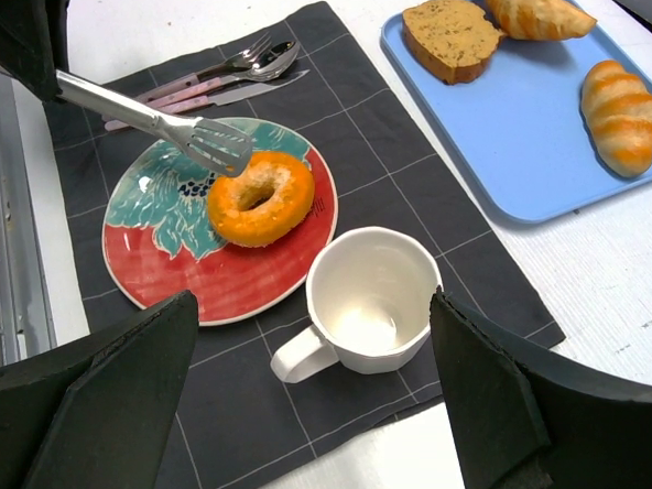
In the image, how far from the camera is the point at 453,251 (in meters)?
0.386

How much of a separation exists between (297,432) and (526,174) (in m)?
0.315

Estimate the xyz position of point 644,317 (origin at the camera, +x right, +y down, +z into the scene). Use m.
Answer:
(0.264, 0.061, 0.348)

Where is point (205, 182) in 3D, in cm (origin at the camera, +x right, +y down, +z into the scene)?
(-12.0, -6.2, 43.1)

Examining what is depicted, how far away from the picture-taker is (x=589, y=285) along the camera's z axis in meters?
0.364

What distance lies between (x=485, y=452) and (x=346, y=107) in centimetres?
41.9

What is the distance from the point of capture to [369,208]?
41.3 centimetres

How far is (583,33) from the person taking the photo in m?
0.427

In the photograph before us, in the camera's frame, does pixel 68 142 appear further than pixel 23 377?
Yes

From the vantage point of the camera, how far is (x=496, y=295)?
0.364 meters

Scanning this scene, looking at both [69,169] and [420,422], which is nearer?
[420,422]

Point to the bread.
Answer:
[261, 197]

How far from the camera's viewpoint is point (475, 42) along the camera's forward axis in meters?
0.462

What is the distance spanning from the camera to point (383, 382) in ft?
1.111

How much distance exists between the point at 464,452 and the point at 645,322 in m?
0.323

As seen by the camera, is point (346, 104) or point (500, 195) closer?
point (500, 195)

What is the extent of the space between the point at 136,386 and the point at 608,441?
92mm

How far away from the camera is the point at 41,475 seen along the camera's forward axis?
0.214 ft
